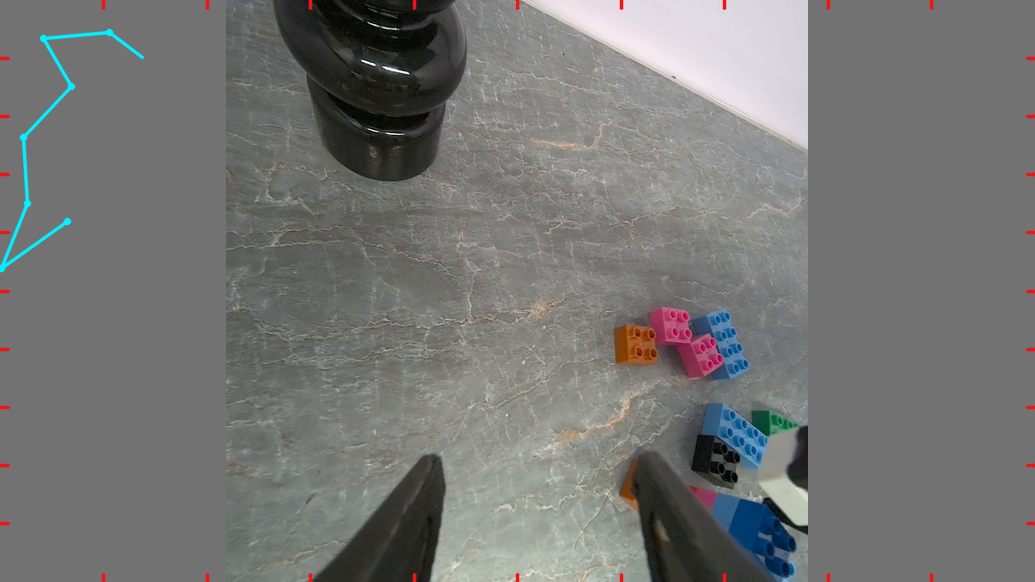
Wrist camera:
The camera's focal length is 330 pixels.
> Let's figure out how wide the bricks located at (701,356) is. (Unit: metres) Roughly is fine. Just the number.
0.04
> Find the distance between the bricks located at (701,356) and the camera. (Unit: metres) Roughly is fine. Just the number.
0.32
